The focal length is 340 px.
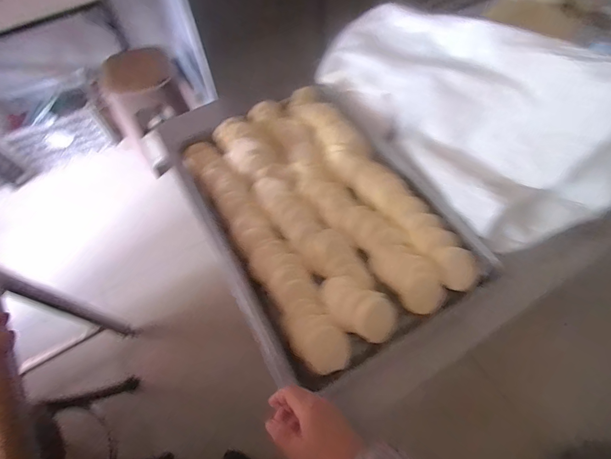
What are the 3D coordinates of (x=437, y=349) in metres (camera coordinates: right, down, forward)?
(0.213, 0.194, 0.544)

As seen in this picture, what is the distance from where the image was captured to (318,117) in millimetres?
747

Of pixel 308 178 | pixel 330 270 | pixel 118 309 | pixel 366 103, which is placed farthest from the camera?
pixel 118 309

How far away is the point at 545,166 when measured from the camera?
0.536 metres

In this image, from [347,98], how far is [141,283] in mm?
1251

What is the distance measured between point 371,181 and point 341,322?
283 millimetres

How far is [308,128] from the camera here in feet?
2.403

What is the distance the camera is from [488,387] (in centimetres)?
132.5

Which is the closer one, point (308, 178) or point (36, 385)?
point (308, 178)

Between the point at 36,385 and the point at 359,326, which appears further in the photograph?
the point at 36,385

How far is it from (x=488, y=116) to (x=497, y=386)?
1157 mm

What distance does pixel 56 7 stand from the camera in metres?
1.325

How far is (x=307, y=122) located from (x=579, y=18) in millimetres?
566

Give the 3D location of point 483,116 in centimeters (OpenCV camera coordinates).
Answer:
(31.7, -20.2, 60.2)

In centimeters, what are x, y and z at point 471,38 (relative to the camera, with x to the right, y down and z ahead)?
(29.3, -33.7, 59.4)

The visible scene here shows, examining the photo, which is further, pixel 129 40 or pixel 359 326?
pixel 129 40

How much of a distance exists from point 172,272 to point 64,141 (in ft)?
2.743

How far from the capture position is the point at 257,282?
22.59 inches

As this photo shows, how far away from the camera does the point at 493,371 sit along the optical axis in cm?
132.3

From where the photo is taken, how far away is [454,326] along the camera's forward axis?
1.798 feet

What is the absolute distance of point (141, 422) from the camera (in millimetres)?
1172

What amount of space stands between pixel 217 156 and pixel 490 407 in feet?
4.500

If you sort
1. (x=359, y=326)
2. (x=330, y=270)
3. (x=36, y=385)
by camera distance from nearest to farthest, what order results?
1. (x=359, y=326)
2. (x=330, y=270)
3. (x=36, y=385)
